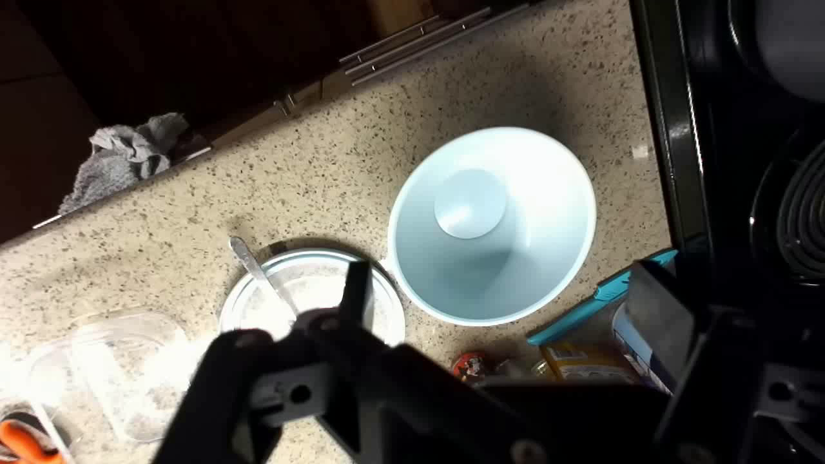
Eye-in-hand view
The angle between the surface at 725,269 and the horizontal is 11°.
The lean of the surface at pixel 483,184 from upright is 89°.
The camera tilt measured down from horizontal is 65°.
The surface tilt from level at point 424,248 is 56°.
